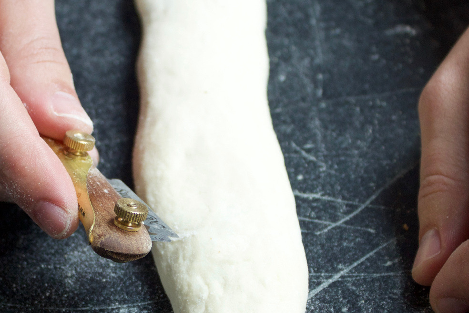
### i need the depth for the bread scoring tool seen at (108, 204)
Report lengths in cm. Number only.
25.9

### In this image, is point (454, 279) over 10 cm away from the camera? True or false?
True.

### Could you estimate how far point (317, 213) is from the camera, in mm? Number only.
314

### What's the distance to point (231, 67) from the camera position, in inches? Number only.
13.0

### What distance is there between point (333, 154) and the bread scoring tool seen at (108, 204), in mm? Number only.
106

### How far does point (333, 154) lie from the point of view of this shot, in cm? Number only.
33.0

